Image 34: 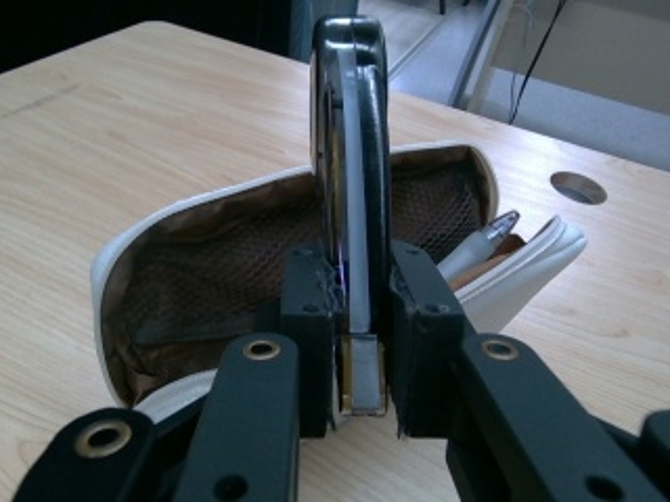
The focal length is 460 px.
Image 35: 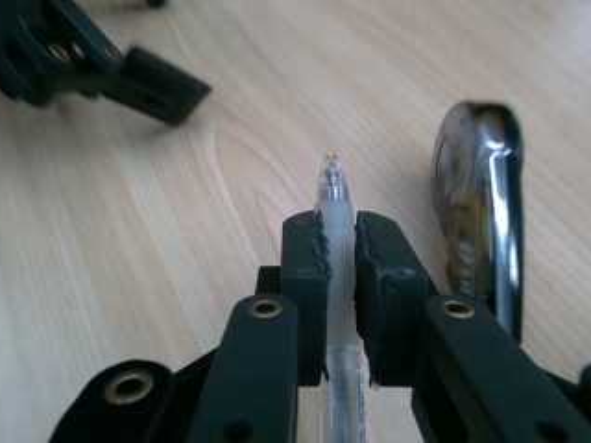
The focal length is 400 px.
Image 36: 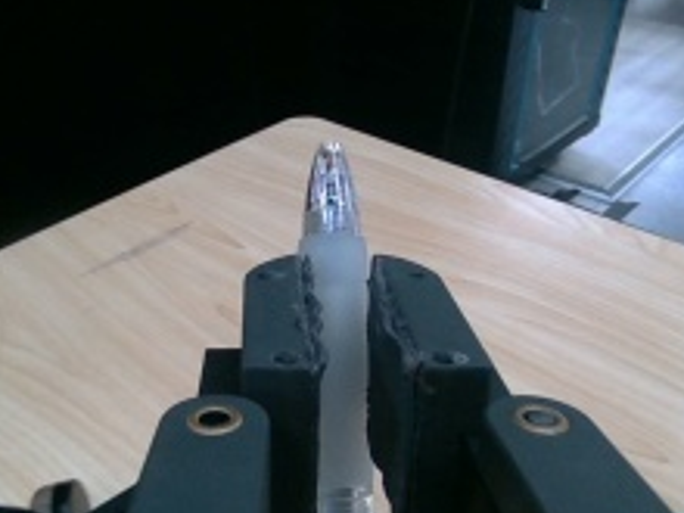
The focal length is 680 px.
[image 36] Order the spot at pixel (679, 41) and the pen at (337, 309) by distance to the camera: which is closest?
the pen at (337, 309)
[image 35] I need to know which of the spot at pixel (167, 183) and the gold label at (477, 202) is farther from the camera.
the spot at pixel (167, 183)
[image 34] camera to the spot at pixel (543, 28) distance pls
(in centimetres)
approx. 135.5 cm
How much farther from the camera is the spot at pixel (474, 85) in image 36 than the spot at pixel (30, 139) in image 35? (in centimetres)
123.2 cm
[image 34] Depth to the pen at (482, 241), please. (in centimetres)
approx. 18.4 cm
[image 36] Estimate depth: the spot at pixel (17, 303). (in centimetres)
approx. 40.3 cm
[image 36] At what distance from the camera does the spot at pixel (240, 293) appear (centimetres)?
approx. 41.4 cm
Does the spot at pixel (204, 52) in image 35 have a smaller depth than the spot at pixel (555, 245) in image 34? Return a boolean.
false
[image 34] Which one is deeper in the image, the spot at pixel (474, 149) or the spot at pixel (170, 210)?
the spot at pixel (474, 149)
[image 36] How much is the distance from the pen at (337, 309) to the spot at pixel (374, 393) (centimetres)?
approx. 1.4 cm
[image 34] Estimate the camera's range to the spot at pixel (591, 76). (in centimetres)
approx. 138.7 cm
